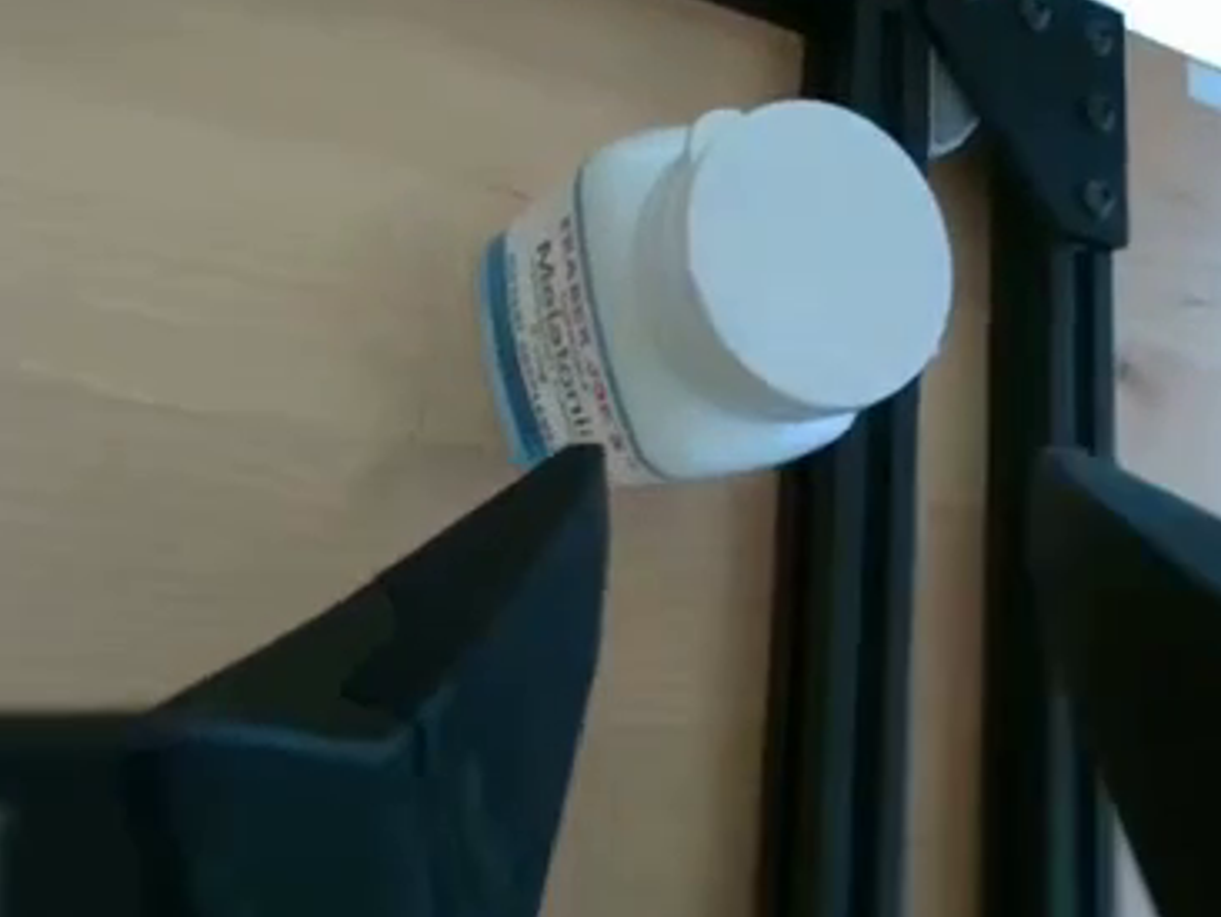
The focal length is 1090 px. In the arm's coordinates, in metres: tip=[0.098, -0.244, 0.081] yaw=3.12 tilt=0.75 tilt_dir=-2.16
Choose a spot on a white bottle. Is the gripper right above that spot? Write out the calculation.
White bottle: at (718, 288)
Going straight down, the gripper lands at: (531, 563)
Offset right in the image ≈ -0.006 m (measured parallel to the ground, though from here the point appears right of the landing spot)
Offset up in the image ≈ 0.028 m
Image right, in the arm's axes = (cos(yaw), sin(yaw)) = (cos(3.12), sin(3.12)) = (-1.000, 0.022)
Image up, in the arm's axes = (-sin(yaw), cos(yaw)) = (-0.022, -1.000)
Move = offset right × image right + offset up × image up = -0.006 × (-1.000, 0.022) + 0.028 × (-0.022, -1.000) = (0.005, -0.028) m
New position = tip + move = (0.098, -0.244) + (0.005, -0.028) = (0.103, -0.272) m
Length of the move = √(0.005² + (-0.028)²) = 0.028 m
Lined up (within 0.02 m)? 0.028 ≥ 0.02, so no
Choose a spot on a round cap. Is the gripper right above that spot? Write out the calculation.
Round cap: at (815, 221)
Going straight down, the gripper lands at: (531, 563)
Offset right in the image ≈ 0.007 m
Offset up in the image ≈ 0.038 m
Image right, in the arm's axes = (cos(yaw), sin(yaw)) = (cos(3.12), sin(3.12)) = (-1.000, 0.022)
Image up, in the arm's axes = (-sin(yaw), cos(yaw)) = (-0.022, -1.000)
Move = offset right × image right + offset up × image up = 0.007 × (-1.000, 0.022) + 0.038 × (-0.022, -1.000) = (-0.008, -0.038) m
New position = tip + move = (0.098, -0.244) + (-0.008, -0.038) = (0.090, -0.282) m
Length of the move = √((-0.008)² + (-0.038)²) = 0.039 m
Lined up (within 0.02 m)? 0.039 ≥ 0.02, so no
